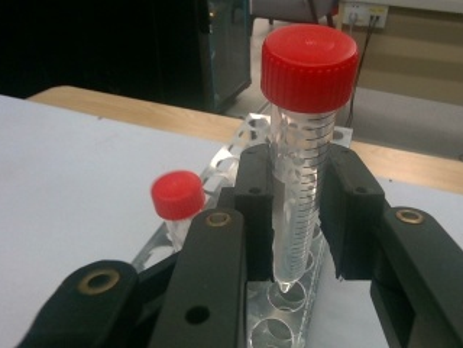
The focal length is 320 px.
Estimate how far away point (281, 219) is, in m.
0.096
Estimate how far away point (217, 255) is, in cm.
6.0
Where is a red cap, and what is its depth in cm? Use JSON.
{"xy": [310, 54], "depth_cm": 6.1}
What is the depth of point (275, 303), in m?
0.154
